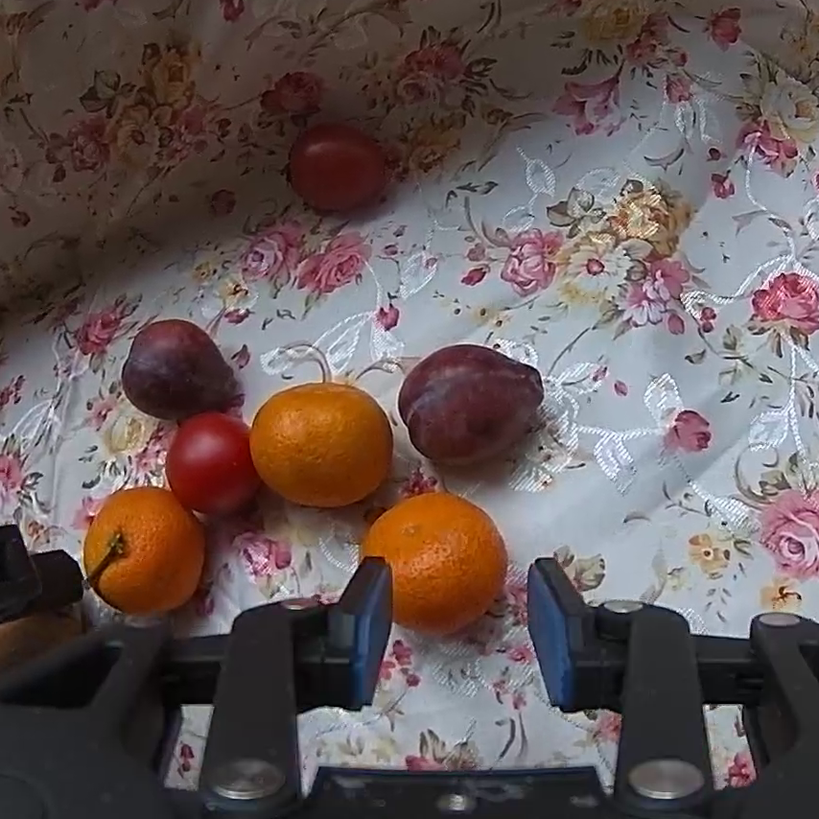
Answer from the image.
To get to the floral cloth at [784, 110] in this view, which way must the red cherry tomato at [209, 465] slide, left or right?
right

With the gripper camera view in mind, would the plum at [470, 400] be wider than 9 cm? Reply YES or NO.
NO

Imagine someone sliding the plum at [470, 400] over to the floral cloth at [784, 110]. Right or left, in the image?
right

